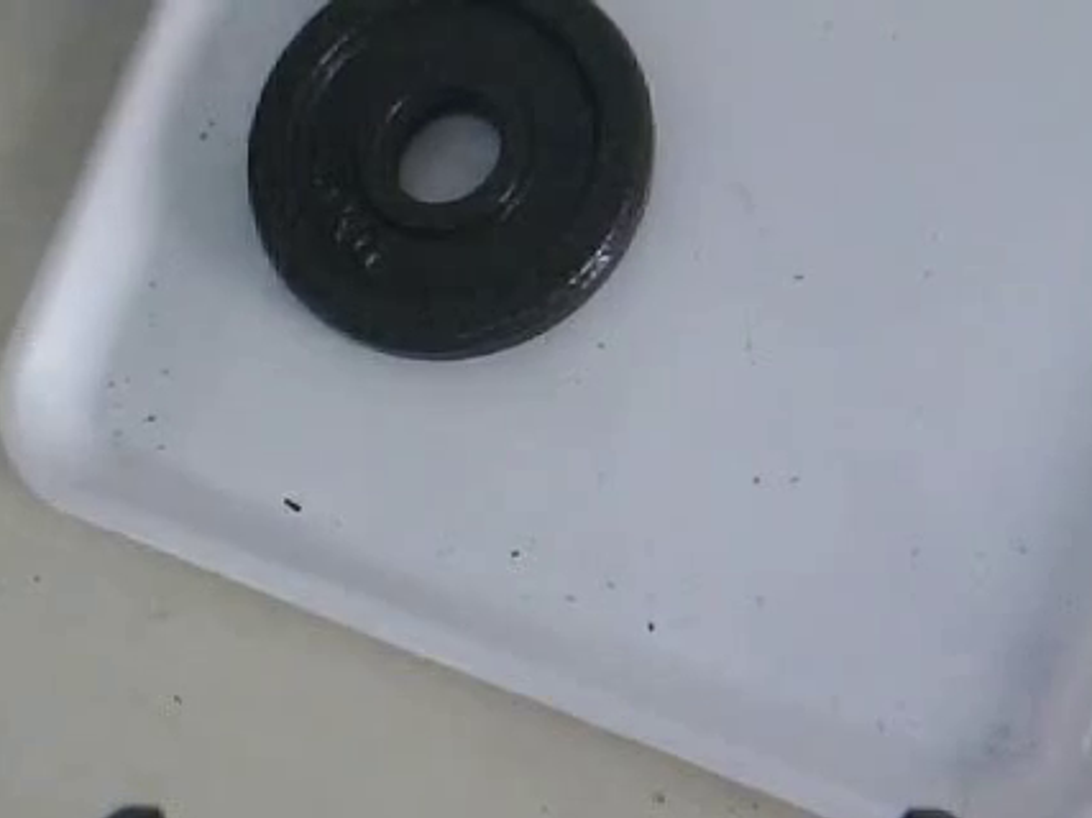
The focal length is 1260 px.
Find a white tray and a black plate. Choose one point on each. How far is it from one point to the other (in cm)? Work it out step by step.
White tray: pixel (932, 489), depth ≈ 26.5 cm
Black plate: pixel (451, 167), depth ≈ 29.3 cm
Gap across the image ≈ 12.8 cm
Depth gap = 29.3 - 26.5 = 2.8 cm
Total distance = √(gap across the image² + depth gap²) = √(12.8² + 2.8²) = 13.1 cm
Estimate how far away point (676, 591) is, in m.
0.272
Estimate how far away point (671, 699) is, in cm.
26.8
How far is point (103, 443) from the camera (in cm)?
30.2
